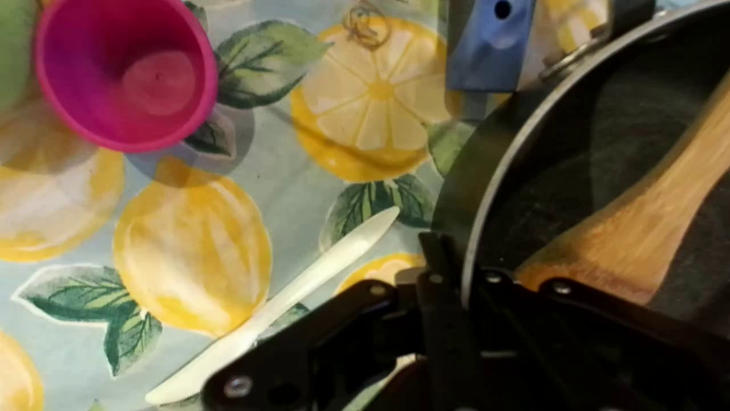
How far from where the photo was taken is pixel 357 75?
0.620ft

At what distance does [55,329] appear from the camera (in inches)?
7.67

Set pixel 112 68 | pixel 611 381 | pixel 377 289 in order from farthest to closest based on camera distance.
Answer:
pixel 112 68, pixel 377 289, pixel 611 381

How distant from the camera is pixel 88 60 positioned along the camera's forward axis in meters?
0.159

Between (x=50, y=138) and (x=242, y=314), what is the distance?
113mm

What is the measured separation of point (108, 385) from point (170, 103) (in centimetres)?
13.9

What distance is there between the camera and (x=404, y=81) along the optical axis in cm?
19.2

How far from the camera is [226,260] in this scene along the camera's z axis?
0.198 m

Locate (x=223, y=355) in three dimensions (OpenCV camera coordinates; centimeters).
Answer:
(-7.2, 7.3, 20.7)

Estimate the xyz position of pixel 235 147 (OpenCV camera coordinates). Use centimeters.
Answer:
(-6.0, -2.8, 18.9)

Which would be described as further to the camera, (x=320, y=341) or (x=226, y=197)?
(x=226, y=197)

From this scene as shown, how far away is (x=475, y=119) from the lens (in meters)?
0.199

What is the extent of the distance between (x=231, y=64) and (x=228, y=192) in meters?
0.056

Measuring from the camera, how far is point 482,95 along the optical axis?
19.7cm

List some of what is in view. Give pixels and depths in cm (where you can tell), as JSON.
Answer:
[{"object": "pink cup", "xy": [125, 73], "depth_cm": 17.5}, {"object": "pot", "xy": [548, 171]}]

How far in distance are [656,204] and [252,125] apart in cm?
15.7

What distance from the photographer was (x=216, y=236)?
7.68 inches

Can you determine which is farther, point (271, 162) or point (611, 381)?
point (271, 162)
